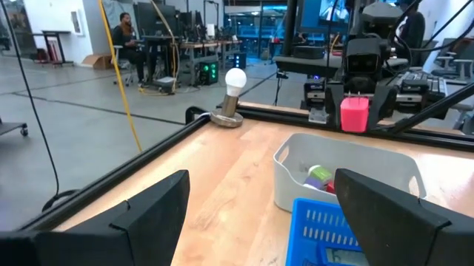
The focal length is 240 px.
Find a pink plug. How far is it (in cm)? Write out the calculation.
Location: (354, 104)
Edges: (341, 114), (368, 114)
Span in pixels = 368 − 341 = 27 px
Actual span ≈ 3.6 cm
Distance = focal length × actual span ÷ span in pixels = 240 × 3.6 ÷ 27 = 32.0 cm
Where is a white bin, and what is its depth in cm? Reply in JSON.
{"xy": [386, 165], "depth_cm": 39.1}
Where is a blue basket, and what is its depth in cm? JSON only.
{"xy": [320, 226], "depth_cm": 30.3}
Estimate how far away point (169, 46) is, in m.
4.178
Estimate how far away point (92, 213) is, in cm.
34.7
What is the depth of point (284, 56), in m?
1.159
